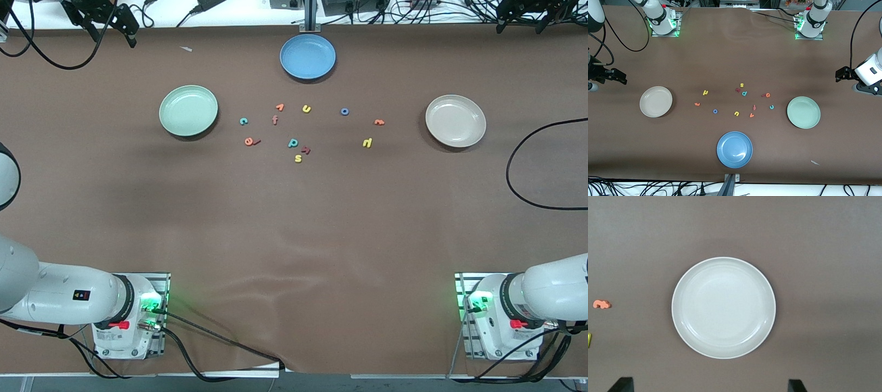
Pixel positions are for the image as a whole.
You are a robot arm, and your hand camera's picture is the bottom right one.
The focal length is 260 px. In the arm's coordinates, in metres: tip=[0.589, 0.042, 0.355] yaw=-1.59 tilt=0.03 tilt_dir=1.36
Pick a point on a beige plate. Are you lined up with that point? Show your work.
Beige plate: at (723, 307)
Where the gripper would land: (728, 300)
Error right in the image ≈ -0.010 m
Error up in the image ≈ -0.015 m
Image right, in the arm's axes = (cos(yaw), sin(yaw)) = (cos(-1.59), sin(-1.59)) = (-0.019, -1.000)
Image up, in the arm's axes = (-sin(yaw), cos(yaw)) = (1.000, -0.019)
Move = error right × image right + error up × image up = -0.010 × (-0.019, -1.000) + (-0.015) × (1.000, -0.019) = (-0.015, 0.010) m
Target = tip + move = (0.589, 0.042) + (-0.015, 0.010) = (0.574, 0.052) m
Length of the move = √((-0.015)² + 0.010²) = 0.018 m
Lined up (within 0.02 m)? 0.018 < 0.02, so yes
